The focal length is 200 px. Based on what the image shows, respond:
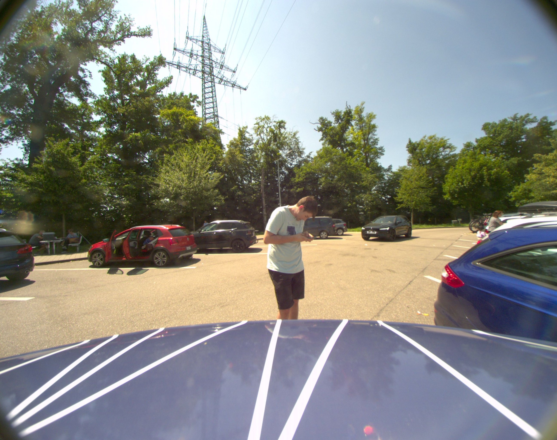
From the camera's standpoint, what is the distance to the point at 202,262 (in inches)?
323

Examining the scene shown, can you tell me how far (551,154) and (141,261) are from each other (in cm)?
2598

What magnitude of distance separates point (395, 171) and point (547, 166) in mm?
29728

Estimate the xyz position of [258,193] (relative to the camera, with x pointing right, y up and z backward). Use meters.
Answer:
(-2.91, 3.97, -27.21)

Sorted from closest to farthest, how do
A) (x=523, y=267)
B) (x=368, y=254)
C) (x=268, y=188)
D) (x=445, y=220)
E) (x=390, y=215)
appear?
(x=523, y=267), (x=368, y=254), (x=268, y=188), (x=390, y=215), (x=445, y=220)

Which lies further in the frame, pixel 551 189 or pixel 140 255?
pixel 551 189

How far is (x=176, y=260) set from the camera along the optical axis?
6.96 meters

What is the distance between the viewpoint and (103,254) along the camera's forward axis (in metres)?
6.28

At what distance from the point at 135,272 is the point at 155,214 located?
52.0 ft

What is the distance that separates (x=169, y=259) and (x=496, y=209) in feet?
180

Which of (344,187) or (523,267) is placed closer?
(523,267)

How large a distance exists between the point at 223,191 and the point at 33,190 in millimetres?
15035

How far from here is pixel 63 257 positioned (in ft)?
32.0

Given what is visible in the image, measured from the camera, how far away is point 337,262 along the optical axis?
7297mm

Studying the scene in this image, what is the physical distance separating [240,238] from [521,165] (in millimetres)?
69851

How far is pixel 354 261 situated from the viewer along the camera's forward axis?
745 centimetres

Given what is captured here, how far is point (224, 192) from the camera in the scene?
24.0 m

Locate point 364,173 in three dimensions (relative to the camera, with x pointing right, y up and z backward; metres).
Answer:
(13.56, 7.87, -31.38)

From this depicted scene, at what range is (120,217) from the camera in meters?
19.1

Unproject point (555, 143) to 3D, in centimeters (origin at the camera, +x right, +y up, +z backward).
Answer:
(1945, 553, -1379)

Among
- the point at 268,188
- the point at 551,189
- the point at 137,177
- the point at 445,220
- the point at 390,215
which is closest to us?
the point at 551,189

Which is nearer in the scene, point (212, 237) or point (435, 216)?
point (212, 237)

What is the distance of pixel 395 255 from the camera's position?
8.42 m
